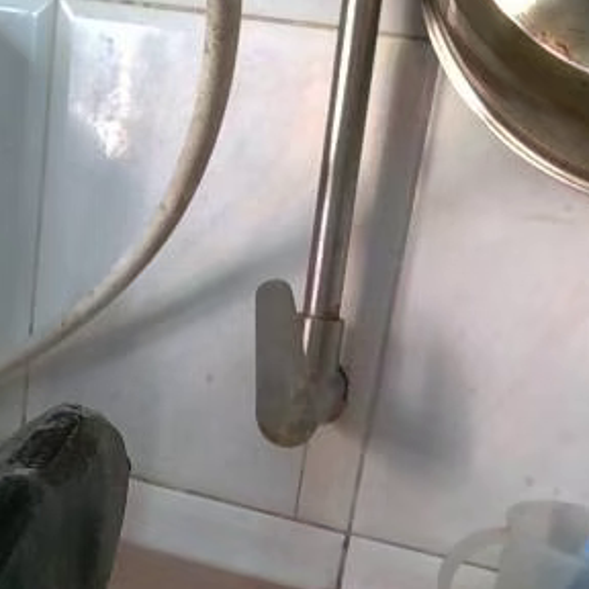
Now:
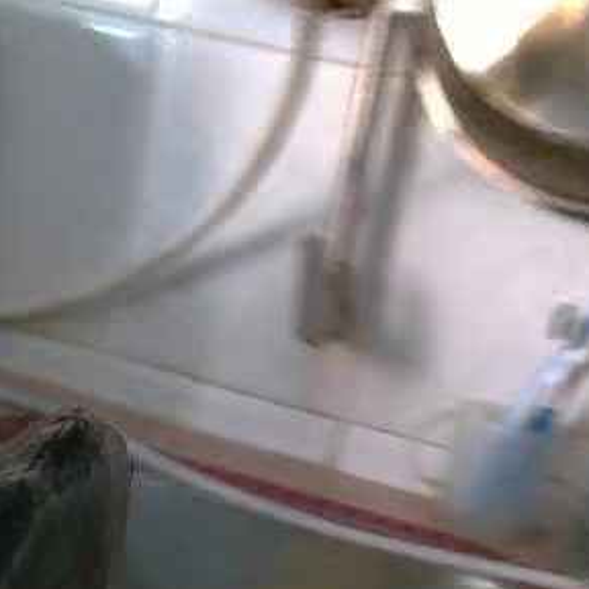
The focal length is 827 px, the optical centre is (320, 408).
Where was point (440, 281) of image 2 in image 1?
[474, 331]
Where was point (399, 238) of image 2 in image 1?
[410, 272]
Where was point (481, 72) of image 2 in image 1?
[521, 6]
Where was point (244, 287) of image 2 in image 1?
[196, 353]
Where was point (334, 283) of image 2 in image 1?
[316, 344]
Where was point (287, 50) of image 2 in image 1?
hidden
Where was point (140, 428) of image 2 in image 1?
hidden
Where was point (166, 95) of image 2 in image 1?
[71, 91]
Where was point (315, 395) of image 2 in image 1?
[306, 499]
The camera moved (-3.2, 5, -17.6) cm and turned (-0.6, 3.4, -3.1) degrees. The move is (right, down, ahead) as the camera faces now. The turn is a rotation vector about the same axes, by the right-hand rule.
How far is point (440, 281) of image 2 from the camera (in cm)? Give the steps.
In image 1: (474, 331)
Lens distortion: small
Without the rotation = (474, 331) rotated by (0.6, -3.4, 3.1) degrees = (428, 330)
Shift in y = 330 - 281 = 49 px
Pixels from centre = 330 - 408 = -78 px
Depth = (focal length · move down - pixels from centre · move ahead) / shift = (827 · 5 - (-78) · (-17.6)) / 49 = (4135 - 1372.8) / 49 = 2762.2 / 49 = 56.4 cm
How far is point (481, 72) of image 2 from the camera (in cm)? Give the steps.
In image 1: (521, 6)
Lens distortion: small
Without the rotation = (521, 6) rotated by (0.6, -3.4, 3.1) degrees = (492, 11)
Shift in y = 11 - 72 = -61 px
Pixels from centre = 11 - 408 = -397 px
Depth = (focal length · move down - pixels from centre · move ahead) / shift = (827 · 5 - (-397) · (-17.6)) / (-61) = (4135 - 6987.2) / (-61) = -2852.2 / (-61) = 46.8 cm
